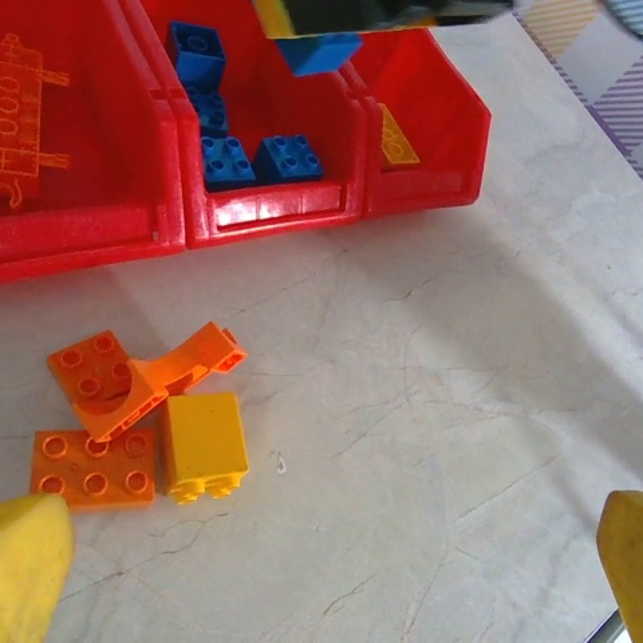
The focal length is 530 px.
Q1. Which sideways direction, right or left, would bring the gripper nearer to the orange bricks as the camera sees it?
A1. left

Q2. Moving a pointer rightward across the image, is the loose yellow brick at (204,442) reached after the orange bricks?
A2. yes

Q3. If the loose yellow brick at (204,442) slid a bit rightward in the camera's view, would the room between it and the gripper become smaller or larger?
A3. smaller

